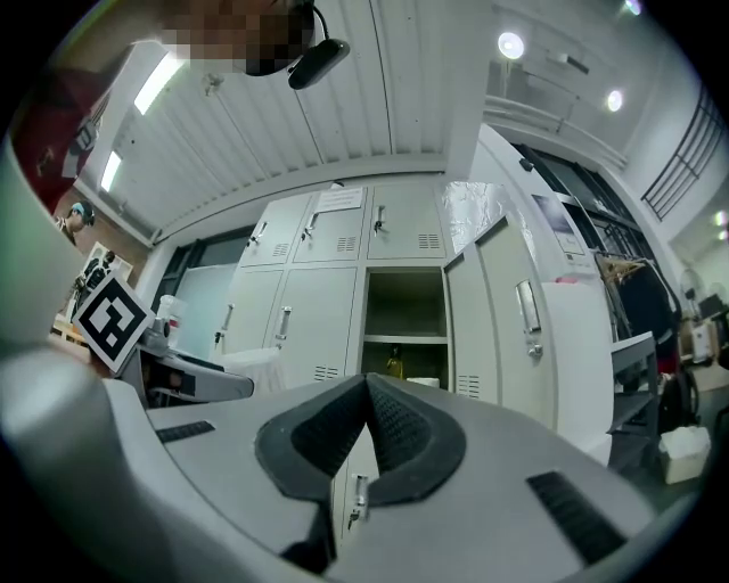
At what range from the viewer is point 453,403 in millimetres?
68

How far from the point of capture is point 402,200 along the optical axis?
663 millimetres

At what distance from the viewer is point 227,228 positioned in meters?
2.112

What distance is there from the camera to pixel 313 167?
1.624 metres

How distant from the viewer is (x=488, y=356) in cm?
29.6

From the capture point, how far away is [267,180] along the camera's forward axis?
1747 millimetres

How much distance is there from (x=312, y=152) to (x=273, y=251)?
149.8cm

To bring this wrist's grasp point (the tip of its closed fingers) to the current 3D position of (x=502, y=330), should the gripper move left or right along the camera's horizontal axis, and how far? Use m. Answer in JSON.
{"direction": "right", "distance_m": 0.273}

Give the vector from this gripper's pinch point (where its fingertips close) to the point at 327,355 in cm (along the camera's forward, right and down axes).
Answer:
(35.4, -10.0, 13.2)

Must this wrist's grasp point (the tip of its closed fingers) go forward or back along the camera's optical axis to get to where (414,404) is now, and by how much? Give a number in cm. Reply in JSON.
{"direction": "back", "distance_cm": 3.7}

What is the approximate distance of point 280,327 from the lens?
0.523 meters

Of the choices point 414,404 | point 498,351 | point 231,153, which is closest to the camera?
point 414,404

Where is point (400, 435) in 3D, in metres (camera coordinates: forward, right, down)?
(0.068, 0.017, 0.071)

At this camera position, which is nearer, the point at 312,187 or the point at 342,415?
the point at 342,415

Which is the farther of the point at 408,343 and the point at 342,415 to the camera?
the point at 408,343

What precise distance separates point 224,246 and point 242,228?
0.433 m

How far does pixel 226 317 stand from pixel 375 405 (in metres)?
0.755

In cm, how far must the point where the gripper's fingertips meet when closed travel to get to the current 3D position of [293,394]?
4.2

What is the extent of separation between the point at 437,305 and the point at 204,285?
2.770 metres

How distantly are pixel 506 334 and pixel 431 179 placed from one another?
1.647 m

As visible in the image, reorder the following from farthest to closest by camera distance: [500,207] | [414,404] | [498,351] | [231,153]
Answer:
[231,153], [500,207], [498,351], [414,404]

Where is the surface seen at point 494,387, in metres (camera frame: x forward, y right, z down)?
(0.259, 0.248, 0.188)

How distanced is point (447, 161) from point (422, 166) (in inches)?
9.51

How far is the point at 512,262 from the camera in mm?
280

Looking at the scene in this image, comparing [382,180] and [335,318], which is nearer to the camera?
[335,318]

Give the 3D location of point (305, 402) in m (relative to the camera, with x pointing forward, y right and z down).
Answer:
(0.071, -0.028, 0.053)

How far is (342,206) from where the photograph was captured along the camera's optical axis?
70.8 cm
